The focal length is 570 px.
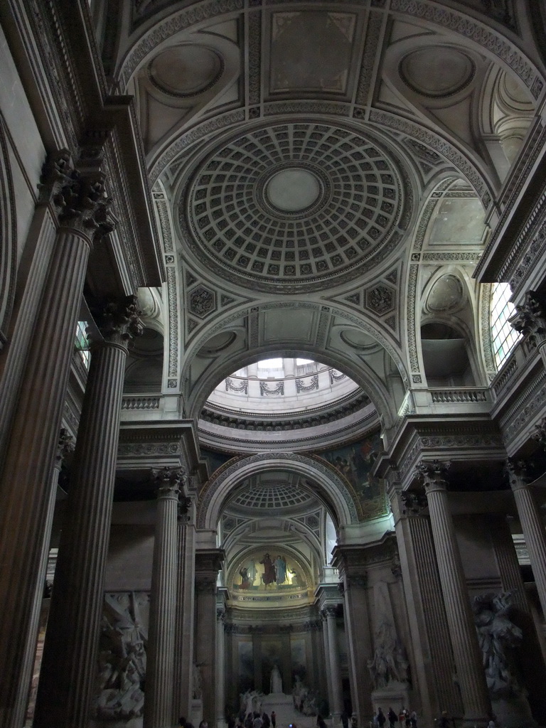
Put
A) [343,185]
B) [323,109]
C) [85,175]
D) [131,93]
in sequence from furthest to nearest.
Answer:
[343,185], [323,109], [131,93], [85,175]

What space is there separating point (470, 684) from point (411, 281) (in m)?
11.1

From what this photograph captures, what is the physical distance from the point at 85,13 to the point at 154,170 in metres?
4.56

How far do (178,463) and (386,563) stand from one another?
14841mm

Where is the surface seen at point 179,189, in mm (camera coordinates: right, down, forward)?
(-2528, -4719, 15539)

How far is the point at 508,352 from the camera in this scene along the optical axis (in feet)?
57.1

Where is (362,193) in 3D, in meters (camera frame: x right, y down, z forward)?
(2.59, -4.90, 16.55)

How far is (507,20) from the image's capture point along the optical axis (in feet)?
32.4

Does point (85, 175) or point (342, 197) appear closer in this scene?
point (85, 175)

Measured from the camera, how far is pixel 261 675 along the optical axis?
40.8 metres

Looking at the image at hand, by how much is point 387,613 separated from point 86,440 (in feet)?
68.9

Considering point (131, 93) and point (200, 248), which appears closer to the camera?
point (131, 93)

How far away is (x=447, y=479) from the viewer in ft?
54.6

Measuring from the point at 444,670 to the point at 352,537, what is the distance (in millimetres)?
13208

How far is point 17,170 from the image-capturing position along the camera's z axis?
20.1 feet

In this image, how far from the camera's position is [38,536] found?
5.63 meters

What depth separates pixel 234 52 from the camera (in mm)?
11477

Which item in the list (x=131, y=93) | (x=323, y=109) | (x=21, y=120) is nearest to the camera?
(x=21, y=120)

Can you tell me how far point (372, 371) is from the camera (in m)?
21.2

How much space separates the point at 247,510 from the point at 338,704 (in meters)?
12.8

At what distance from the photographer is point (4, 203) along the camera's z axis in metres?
5.88

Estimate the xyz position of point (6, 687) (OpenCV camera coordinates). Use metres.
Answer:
(-2.28, 2.75, 4.90)
